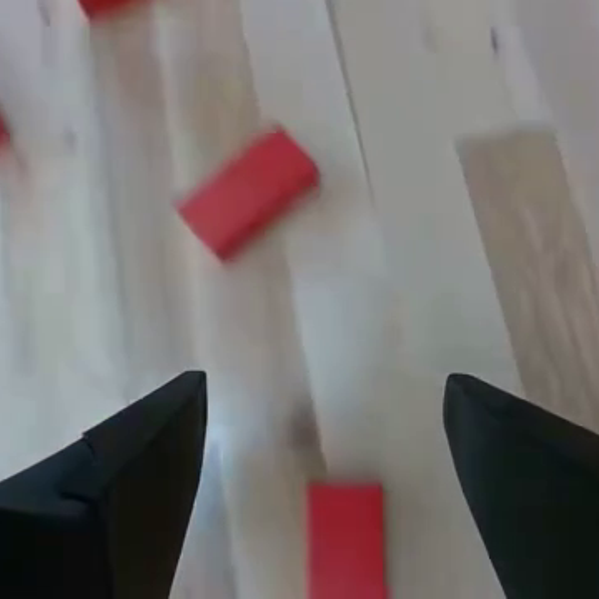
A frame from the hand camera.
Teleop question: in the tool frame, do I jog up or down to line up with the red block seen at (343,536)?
down

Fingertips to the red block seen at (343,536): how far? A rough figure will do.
approx. 12 cm

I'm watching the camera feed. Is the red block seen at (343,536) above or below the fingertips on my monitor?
below

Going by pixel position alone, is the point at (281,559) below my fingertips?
yes

